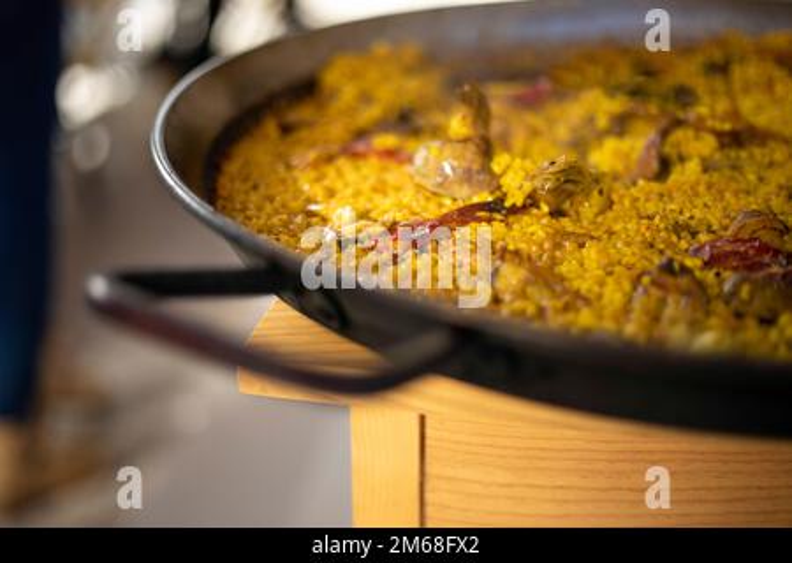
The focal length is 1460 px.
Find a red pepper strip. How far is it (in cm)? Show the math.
Location: (740, 254)
Edge pixels: (690, 250), (787, 257)
Apparent span = √((787 - 690)² + (257 - 250)²) = 97 px
True span ≈ 4.6 cm
Distance from the camera = focal length · true span / apparent span = 1460 · 4.6 / 97 = 69.2 cm
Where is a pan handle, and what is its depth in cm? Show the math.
Location: (224, 349)
Edge pixels: (87, 285), (439, 366)
Apparent span = √((439 - 87)² + (366 - 285)²) = 361 px
True span ≈ 14.0 cm
Distance from the camera = focal length · true span / apparent span = 1460 · 14.0 / 361 = 56.6 cm
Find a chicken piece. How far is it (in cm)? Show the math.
Location: (460, 152)
Edge pixels: (444, 194), (481, 92)
Apparent span = √((481 - 444)² + (194 - 92)²) = 109 px
True span ≈ 5.7 cm
Distance from the camera = focal length · true span / apparent span = 1460 · 5.7 / 109 = 76.3 cm
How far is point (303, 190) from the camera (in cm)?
79.3
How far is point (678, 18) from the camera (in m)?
0.952
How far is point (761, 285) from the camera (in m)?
0.655
